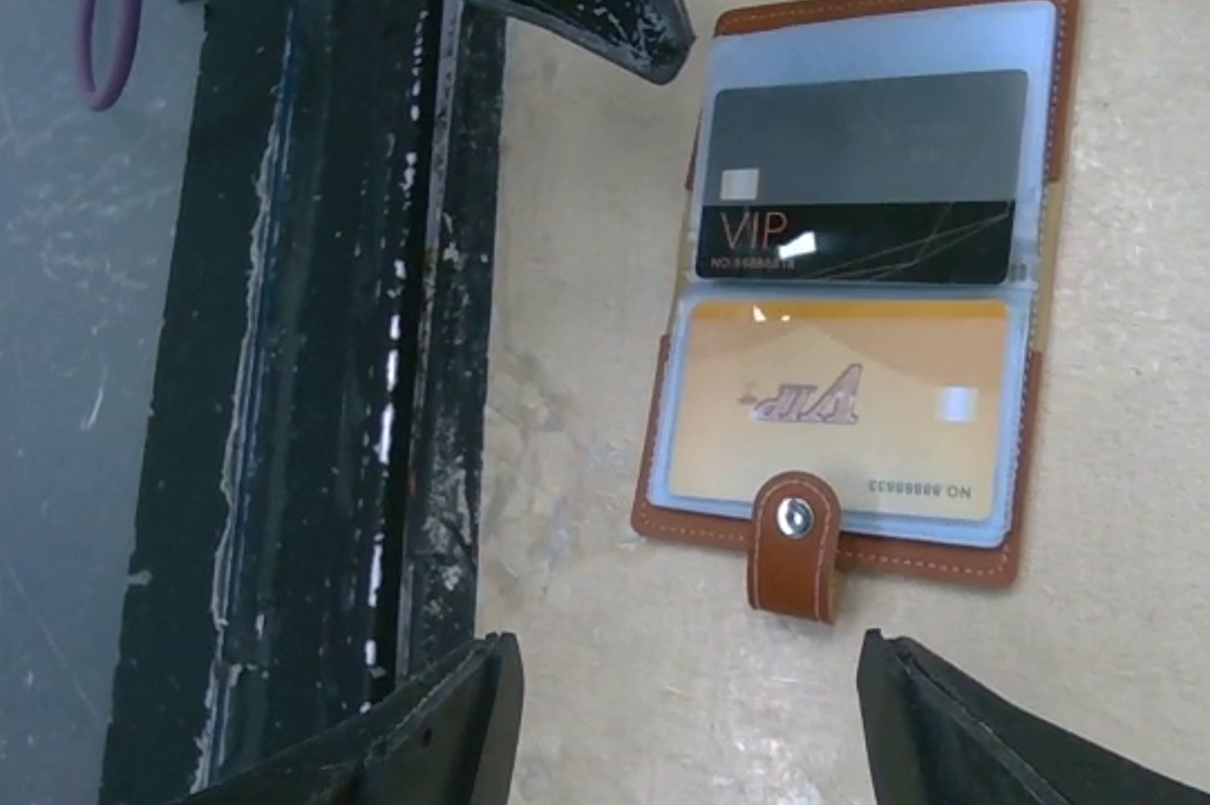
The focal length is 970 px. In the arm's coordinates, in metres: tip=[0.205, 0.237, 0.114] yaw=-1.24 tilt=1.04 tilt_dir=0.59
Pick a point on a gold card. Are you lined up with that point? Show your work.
Gold card: pixel (842, 390)
Going straight down, the gripper lands at: (847, 617)
Offset right in the image ≈ -0.002 m
Offset up in the image ≈ 0.057 m
Image right, in the arm's axes = (cos(yaw), sin(yaw)) = (cos(-1.24), sin(-1.24)) = (0.325, -0.946)
Image up, in the arm's axes = (-sin(yaw), cos(yaw)) = (0.946, 0.325)
Move = offset right * image right + offset up * image up = -0.002 * (0.325, -0.946) + 0.057 * (0.946, 0.325) = (0.053, 0.020) m
New position = tip + move = (0.205, 0.237) + (0.053, 0.020) = (0.258, 0.257) m
Distance to move = sqrt(0.053^2 + 0.020^2) = 0.057 m
Lined up (within 0.02 m)? 0.057 >= 0.02, so no
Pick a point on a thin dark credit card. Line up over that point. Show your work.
Thin dark credit card: pixel (862, 166)
Going straight down, the gripper lands at: (847, 617)
Offset right in the image ≈ 0.006 m
Offset up in the image ≈ 0.115 m
Image right, in the arm's axes = (cos(yaw), sin(yaw)) = (cos(-1.24), sin(-1.24)) = (0.325, -0.946)
Image up, in the arm's axes = (-sin(yaw), cos(yaw)) = (0.946, 0.325)
Move = offset right * image right + offset up * image up = 0.006 * (0.325, -0.946) + 0.115 * (0.946, 0.325) = (0.111, 0.032) m
New position = tip + move = (0.205, 0.237) + (0.111, 0.032) = (0.316, 0.269) m
Distance to move = sqrt(0.111^2 + 0.032^2) = 0.116 m
Already lined up (within 0.02 m)? 0.116 >= 0.02, so no
